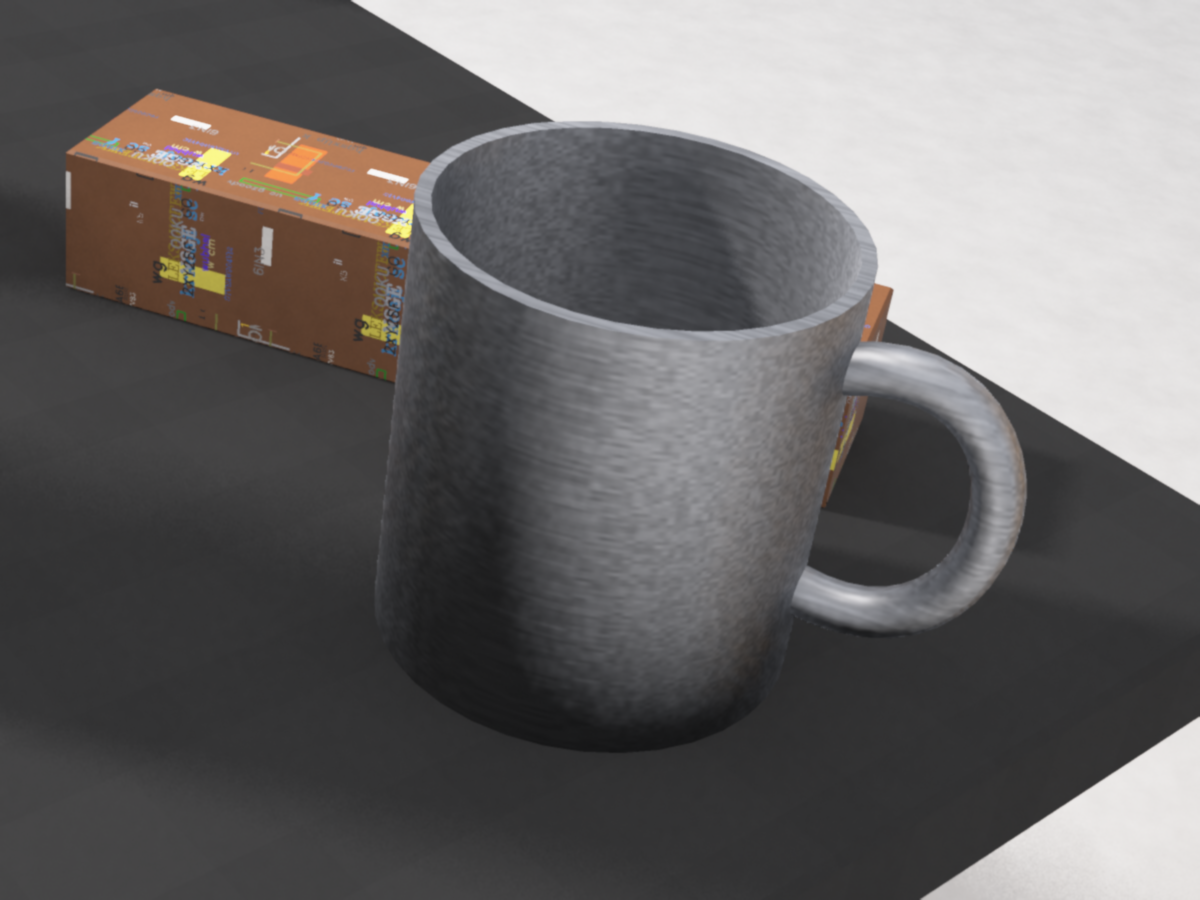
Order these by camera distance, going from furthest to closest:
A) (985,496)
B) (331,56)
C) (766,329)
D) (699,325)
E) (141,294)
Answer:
(331,56) → (141,294) → (699,325) → (985,496) → (766,329)

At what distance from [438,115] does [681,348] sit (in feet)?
0.967

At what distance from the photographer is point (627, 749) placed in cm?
38.5

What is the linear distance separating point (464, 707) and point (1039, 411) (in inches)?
7.69

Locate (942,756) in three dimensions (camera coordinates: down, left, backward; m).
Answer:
(0.059, -0.066, -0.398)

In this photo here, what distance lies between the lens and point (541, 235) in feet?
1.351

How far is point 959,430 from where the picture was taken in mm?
365

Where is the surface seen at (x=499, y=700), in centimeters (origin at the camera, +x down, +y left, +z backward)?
(4.6, 1.9, -38.2)

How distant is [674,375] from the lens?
0.340 m

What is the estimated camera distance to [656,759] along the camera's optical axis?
0.385 meters

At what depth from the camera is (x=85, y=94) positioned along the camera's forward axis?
0.592 metres

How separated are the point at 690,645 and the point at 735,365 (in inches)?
2.37

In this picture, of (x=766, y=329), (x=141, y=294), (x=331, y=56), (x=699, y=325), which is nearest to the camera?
(x=766, y=329)

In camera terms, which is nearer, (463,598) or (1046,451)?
(463,598)

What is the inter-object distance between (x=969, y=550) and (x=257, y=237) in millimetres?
189

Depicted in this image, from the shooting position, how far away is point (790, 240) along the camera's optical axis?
15.78 inches

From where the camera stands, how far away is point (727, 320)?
41.9 cm

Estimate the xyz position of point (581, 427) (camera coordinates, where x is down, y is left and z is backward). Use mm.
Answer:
(-4, 3, -347)

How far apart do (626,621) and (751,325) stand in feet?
0.255

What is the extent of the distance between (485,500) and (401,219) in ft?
0.425

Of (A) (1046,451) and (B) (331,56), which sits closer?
(A) (1046,451)

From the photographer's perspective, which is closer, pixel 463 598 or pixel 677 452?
pixel 677 452

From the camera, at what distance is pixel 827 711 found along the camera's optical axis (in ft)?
1.326
